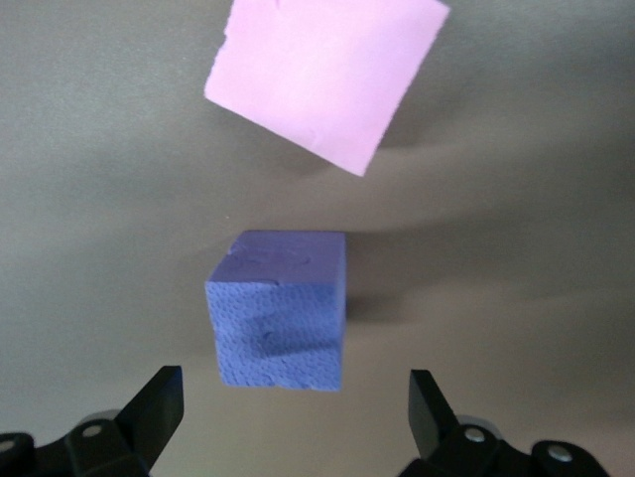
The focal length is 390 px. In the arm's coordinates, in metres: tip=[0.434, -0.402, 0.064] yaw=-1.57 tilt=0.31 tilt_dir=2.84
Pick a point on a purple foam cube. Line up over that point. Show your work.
Purple foam cube: pixel (279, 311)
Spot straight below the gripper: (300, 369)
Offset right in the image ≈ -0.008 m
Offset up in the image ≈ 0.030 m
Image right, in the arm's axes = (cos(yaw), sin(yaw)) = (cos(-1.57), sin(-1.57)) = (0.001, -1.000)
Image up, in the arm's axes = (-sin(yaw), cos(yaw)) = (1.000, 0.001)
Move = offset right × image right + offset up × image up = -0.008 × (0.001, -1.000) + 0.030 × (1.000, 0.001) = (0.030, 0.008) m
Target = tip + move = (0.434, -0.402) + (0.030, 0.008) = (0.464, -0.394) m
Length of the move = √(0.030² + 0.008²) = 0.031 m
Lined up to begin with (within 0.02 m)? 0.031 ≥ 0.02, so no
